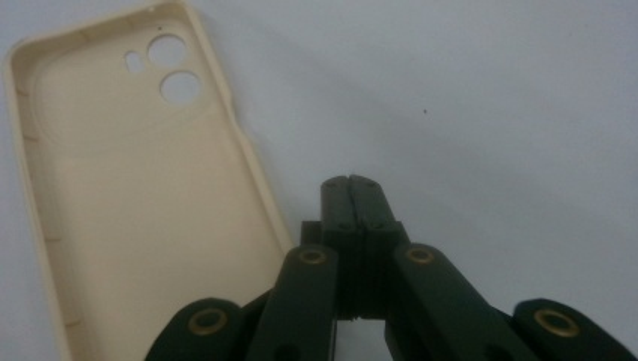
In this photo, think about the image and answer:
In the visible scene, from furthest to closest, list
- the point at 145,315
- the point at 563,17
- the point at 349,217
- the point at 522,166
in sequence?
1. the point at 563,17
2. the point at 522,166
3. the point at 145,315
4. the point at 349,217

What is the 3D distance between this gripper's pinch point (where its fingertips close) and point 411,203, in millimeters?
35

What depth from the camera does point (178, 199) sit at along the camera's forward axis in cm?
12.8

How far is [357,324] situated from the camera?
11.7cm

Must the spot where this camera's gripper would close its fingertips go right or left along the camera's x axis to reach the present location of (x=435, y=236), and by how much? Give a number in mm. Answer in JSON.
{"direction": "right", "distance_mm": 37}

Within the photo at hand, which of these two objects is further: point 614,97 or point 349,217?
point 614,97

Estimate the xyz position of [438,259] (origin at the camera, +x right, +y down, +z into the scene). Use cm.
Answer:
(2.6, 1.7, 6.9)

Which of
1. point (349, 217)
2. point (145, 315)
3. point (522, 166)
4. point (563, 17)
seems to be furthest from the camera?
point (563, 17)

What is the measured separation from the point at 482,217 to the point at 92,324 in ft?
0.499

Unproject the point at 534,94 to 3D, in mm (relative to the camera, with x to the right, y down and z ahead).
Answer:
(100, -40, 151)

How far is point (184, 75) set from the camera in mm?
148

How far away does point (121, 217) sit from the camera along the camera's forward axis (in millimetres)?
126

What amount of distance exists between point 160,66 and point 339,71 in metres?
0.082

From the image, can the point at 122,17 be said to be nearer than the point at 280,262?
No

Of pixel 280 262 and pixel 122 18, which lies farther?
pixel 122 18

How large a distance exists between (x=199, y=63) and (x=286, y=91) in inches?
1.68

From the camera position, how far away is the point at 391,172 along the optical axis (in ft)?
0.448

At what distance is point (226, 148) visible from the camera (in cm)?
13.7

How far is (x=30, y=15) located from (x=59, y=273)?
0.406 ft

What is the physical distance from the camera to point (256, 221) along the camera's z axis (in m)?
0.127

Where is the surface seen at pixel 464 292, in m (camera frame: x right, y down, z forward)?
(0.026, 0.020, 0.059)

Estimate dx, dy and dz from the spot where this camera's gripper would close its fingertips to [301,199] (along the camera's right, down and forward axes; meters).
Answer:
(-0.016, 0.001, 0.019)

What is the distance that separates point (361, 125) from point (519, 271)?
85 millimetres

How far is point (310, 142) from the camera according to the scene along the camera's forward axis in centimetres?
14.0

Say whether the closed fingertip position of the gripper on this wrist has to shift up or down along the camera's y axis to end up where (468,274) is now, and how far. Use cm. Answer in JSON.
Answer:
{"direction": "down", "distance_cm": 3.0}

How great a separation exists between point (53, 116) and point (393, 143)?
0.482 feet

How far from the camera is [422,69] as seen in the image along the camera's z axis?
15.3 centimetres
